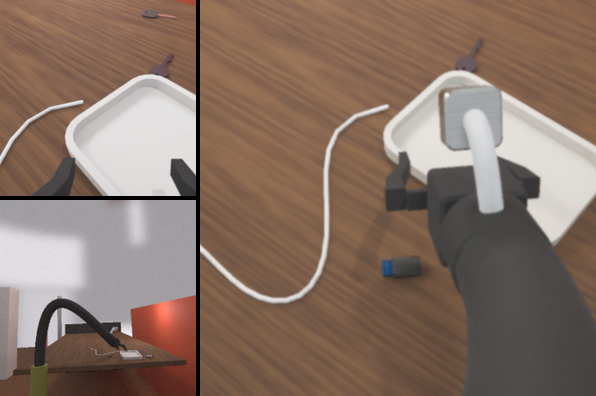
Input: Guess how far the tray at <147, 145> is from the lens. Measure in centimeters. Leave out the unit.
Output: 19.1
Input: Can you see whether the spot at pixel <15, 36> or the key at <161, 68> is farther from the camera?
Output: spot at pixel <15, 36>
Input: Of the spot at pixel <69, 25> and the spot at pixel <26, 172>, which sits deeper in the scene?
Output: spot at pixel <69, 25>
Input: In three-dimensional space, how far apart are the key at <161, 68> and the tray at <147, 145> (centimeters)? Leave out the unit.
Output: 11.1
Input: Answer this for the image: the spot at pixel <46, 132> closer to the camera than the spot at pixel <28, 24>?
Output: Yep.
